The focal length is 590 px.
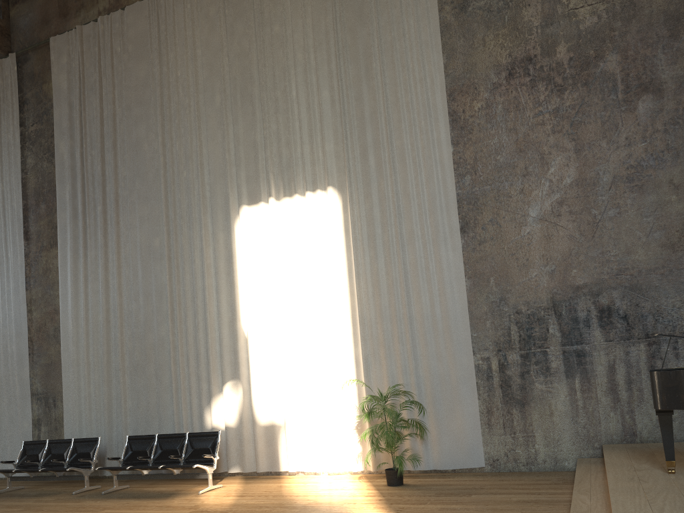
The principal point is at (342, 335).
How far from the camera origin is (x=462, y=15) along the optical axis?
859 centimetres

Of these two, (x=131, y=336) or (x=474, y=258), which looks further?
(x=131, y=336)

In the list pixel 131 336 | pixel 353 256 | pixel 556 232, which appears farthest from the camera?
pixel 131 336

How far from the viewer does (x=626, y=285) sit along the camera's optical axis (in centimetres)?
759

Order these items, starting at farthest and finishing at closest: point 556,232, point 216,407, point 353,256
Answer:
point 216,407 → point 353,256 → point 556,232

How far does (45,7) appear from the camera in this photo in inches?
473

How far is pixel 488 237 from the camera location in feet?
27.2

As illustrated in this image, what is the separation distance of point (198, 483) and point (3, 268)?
6509 mm

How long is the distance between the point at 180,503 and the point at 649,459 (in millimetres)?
5635

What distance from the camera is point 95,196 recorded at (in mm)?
11072

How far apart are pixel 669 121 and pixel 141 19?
903 cm

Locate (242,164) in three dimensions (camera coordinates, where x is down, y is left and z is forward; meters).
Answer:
(-2.84, 1.65, 9.75)

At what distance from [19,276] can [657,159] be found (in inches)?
448

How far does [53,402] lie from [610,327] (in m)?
9.98

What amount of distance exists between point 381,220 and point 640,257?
356 cm

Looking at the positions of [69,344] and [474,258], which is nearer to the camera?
[474,258]

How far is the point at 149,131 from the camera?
10.6 m

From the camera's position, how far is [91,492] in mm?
9241

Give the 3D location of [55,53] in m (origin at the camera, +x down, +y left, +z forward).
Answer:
(-5.58, 5.65, 11.59)

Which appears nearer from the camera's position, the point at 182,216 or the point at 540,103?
the point at 540,103

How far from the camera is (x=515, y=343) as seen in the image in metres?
8.10

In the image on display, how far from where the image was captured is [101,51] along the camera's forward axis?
11113mm

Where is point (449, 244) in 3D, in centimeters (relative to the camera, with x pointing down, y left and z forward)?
(-130, -153, 837)
